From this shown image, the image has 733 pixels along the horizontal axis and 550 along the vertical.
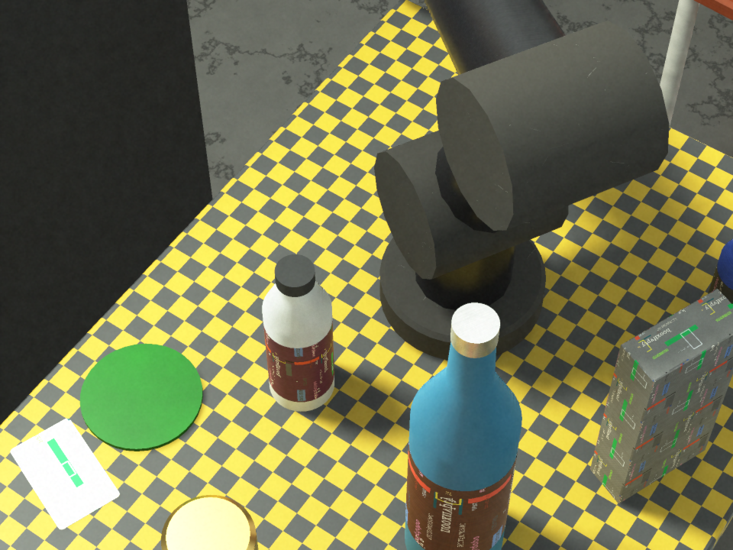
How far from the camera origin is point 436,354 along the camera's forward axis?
129.5 cm

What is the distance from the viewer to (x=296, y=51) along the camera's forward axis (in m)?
2.633

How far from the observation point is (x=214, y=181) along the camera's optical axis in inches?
97.32

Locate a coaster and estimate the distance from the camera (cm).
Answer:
(141, 397), 127.6 cm

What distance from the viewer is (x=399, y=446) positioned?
1255 mm

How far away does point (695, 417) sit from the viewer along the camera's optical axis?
1.179 meters

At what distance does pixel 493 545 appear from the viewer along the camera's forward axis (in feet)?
3.807

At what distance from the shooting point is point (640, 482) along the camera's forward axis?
121.7 cm

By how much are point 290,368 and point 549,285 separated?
25.9 centimetres

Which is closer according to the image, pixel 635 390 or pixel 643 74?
pixel 643 74

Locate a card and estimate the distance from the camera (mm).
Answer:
(64, 473), 1239 mm

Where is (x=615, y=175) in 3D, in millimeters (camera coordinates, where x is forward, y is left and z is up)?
(1012, -162, 65)

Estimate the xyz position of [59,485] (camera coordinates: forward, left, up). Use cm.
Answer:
(123.4, 24.3, -16.6)

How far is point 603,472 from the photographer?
1221mm

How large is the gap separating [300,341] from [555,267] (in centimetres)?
27.9

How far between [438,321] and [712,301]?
0.832 ft

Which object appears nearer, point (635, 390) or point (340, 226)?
point (635, 390)

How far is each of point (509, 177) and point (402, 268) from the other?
13.79 inches

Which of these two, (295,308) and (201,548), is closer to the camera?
(201,548)
